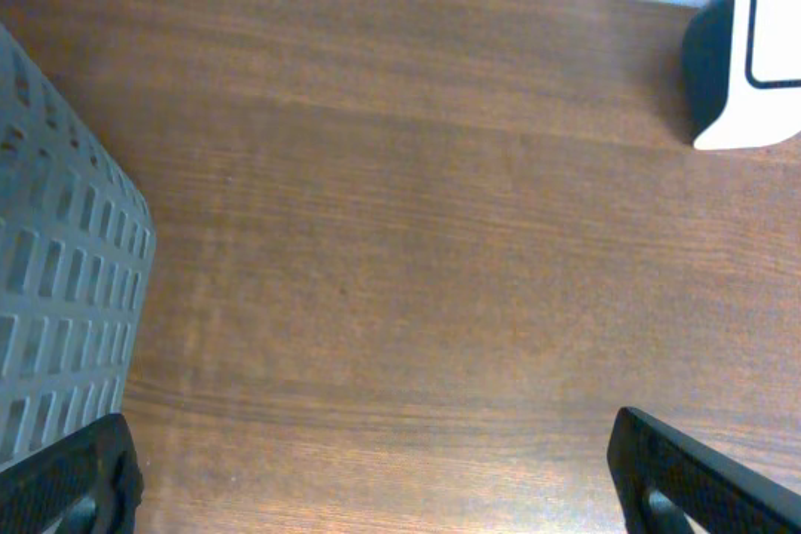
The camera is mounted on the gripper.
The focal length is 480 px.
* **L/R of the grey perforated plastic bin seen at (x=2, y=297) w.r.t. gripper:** left
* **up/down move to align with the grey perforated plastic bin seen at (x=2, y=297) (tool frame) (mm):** 27 down
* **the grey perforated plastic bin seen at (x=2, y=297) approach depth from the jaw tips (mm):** 104
